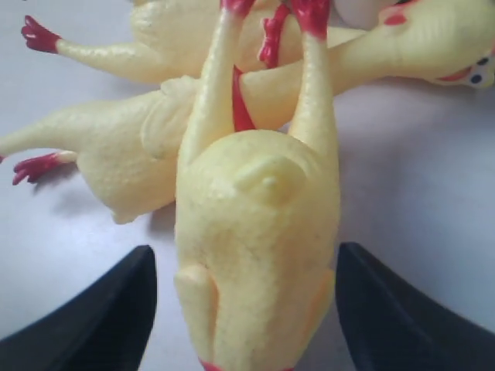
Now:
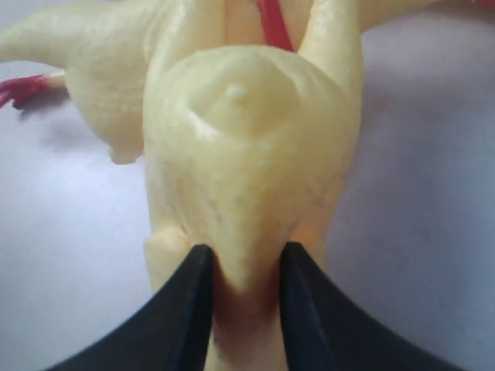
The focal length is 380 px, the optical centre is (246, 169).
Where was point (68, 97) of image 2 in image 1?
[75, 170]
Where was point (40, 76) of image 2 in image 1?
[52, 155]
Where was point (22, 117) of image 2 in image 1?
[35, 189]
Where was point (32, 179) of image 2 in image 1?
[45, 242]
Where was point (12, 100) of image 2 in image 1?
[28, 176]
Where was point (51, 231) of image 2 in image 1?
[62, 286]
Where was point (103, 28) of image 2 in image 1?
[108, 122]
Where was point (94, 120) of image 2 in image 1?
[101, 191]
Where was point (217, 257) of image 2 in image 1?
moved
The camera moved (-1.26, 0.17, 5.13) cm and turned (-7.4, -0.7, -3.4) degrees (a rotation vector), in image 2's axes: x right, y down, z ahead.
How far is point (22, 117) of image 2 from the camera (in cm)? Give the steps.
Match in image 1: (35, 189)
Lens distortion: small
With the camera's turn undone = (35, 189) rotated by (7.4, 0.7, 3.4) degrees = (41, 128)
Disparity in x = 41 − 22 = 19 px
Pixels from centre = 41 − 246 = -205 px
Depth = (focal length × move right − pixels from centre × move ahead) ÷ disparity = (380 × (-1.26) − (-205) × 5.13) ÷ 19 = (-478.8 − (-1051.65)) ÷ 19 = 572.85 ÷ 19 = 30.2 cm
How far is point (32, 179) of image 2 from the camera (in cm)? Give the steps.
Match in image 1: (45, 242)
Lens distortion: small
With the camera's turn undone = (45, 242) rotated by (7.4, 0.7, 3.4) degrees = (51, 180)
Disparity in x = 51 − 32 = 19 px
Pixels from centre = 51 − 246 = -195 px
Depth = (focal length × move right − pixels from centre × move ahead) ÷ disparity = (380 × (-1.26) − (-195) × 5.13) ÷ 19 = (-478.8 − (-1000.35)) ÷ 19 = 521.55 ÷ 19 = 27.4 cm
